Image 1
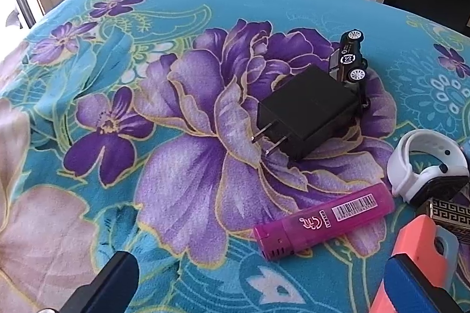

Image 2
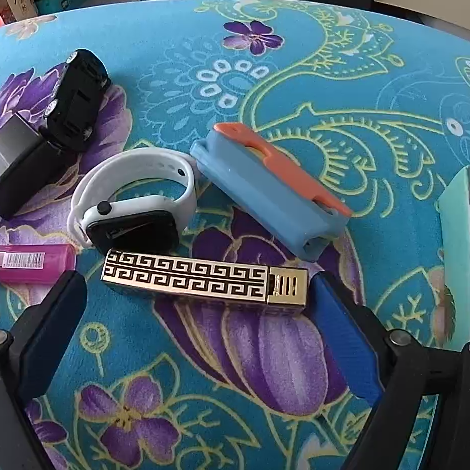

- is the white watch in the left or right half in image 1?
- right
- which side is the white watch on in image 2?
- left
